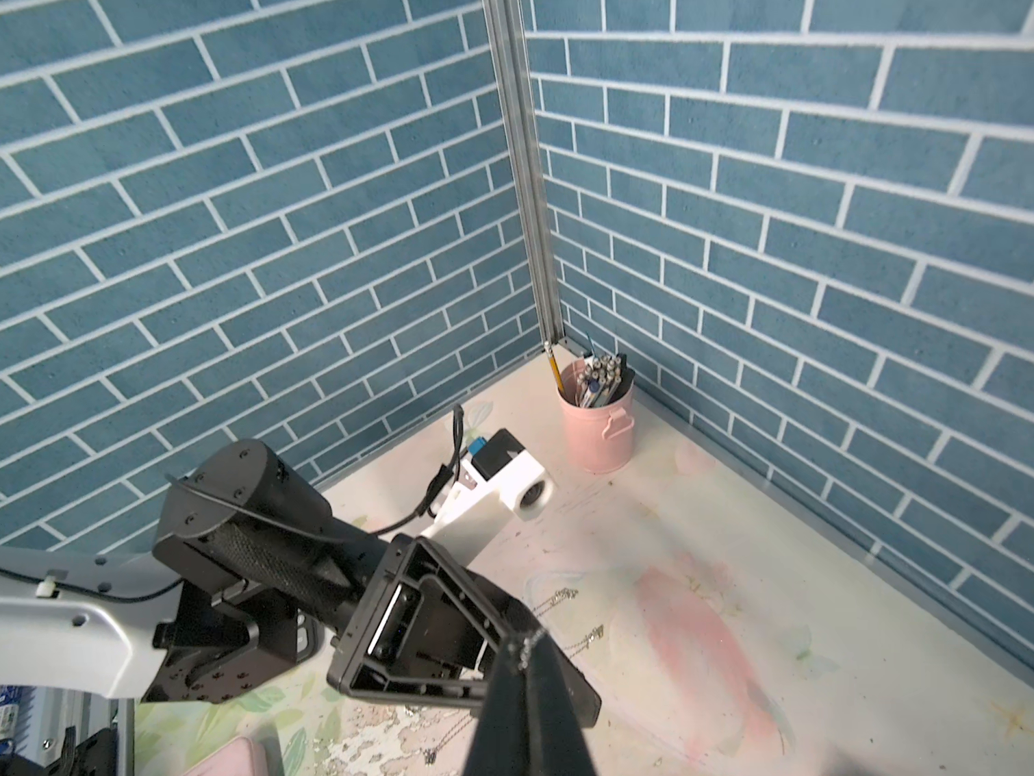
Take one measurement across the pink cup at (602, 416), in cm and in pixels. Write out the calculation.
Real span ≈ 8.5 cm
Opposite edges: (562, 416), (633, 417)
Span in pixels = sqrt((633 - 562)^2 + (417 - 416)^2) = 71 px
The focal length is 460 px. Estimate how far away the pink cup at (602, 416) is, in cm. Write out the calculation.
Depth = focal length * real span / span in pixels = 460 * 8.5 / 71 = 55.1 cm
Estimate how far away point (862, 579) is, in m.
0.47
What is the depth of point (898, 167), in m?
0.32
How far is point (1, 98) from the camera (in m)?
0.39
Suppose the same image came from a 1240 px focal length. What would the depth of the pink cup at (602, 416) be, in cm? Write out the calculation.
Depth = focal length * real span / span in pixels = 1240 * 8.5 / 71 = 148.5 cm
